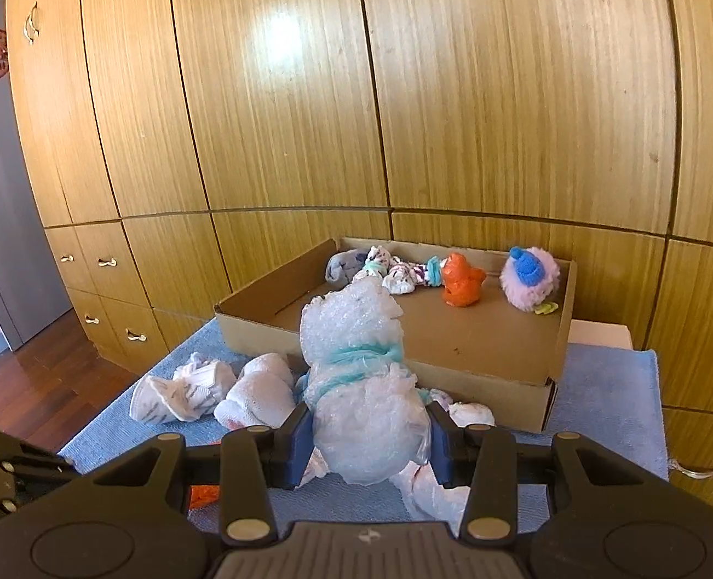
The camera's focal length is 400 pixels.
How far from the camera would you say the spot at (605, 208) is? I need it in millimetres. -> Roughly 405 millimetres from the viewpoint.
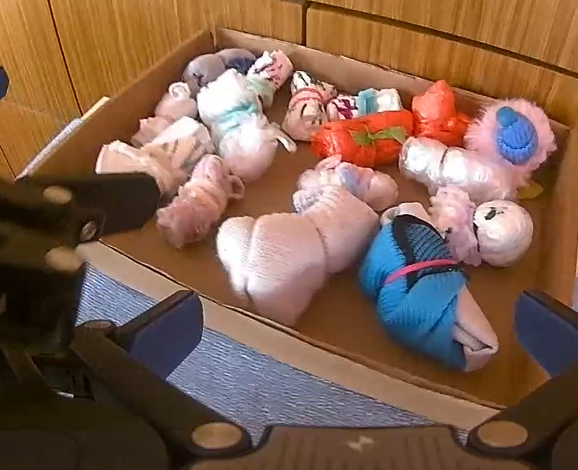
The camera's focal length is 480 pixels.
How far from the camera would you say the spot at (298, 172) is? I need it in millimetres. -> Roughly 313 millimetres from the viewpoint.
